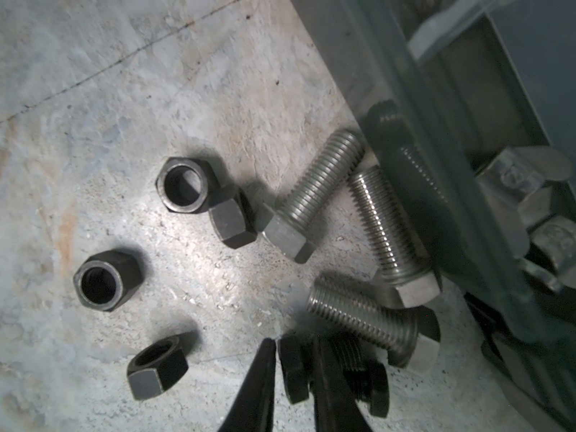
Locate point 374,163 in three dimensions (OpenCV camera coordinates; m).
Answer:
(0.037, -0.021, 0.102)

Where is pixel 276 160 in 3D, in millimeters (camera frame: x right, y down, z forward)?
(-5, -23, 104)

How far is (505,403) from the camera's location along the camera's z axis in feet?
0.373

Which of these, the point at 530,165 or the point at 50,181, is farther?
the point at 50,181

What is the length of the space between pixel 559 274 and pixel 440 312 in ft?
0.142

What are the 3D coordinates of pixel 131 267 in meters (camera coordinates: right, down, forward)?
(-0.067, 0.021, 0.106)

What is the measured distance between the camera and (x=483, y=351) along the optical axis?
0.340 ft

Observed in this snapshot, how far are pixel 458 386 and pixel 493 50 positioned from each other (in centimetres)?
13.7

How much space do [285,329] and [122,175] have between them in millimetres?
97

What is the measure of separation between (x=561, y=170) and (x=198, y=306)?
156 millimetres

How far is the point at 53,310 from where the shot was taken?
114 millimetres

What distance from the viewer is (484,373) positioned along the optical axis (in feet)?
0.368

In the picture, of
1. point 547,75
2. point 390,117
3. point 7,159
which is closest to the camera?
point 390,117

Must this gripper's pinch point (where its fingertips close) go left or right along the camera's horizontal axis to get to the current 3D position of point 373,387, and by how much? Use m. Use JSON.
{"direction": "right", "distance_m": 0.034}

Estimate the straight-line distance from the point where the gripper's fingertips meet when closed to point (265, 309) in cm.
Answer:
2.1

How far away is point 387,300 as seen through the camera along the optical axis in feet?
0.297

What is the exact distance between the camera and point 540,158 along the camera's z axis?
9.2 cm

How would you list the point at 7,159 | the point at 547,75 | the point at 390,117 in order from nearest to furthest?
the point at 390,117 < the point at 547,75 < the point at 7,159

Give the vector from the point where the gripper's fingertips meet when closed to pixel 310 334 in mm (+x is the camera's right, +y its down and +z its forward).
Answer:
(11, 2, 17)

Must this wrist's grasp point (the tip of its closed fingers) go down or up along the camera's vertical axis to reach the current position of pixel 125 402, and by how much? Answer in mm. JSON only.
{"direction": "down", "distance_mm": 34}

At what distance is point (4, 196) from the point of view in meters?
0.109

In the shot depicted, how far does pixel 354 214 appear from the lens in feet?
0.347

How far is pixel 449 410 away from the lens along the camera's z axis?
11.4 cm

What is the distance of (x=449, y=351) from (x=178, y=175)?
0.141 meters

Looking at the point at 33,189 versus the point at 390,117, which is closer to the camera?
the point at 390,117

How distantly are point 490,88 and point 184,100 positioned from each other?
126mm

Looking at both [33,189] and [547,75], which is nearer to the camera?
[547,75]
